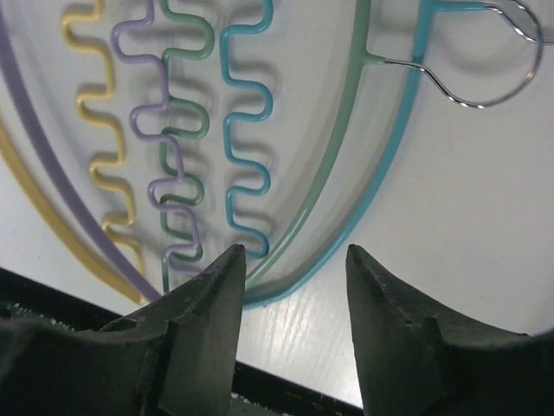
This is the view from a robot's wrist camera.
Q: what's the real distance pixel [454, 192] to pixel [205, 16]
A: 6.9 inches
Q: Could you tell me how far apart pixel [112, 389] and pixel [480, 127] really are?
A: 8.1 inches
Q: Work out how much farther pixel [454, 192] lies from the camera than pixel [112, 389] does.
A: 6.3 inches
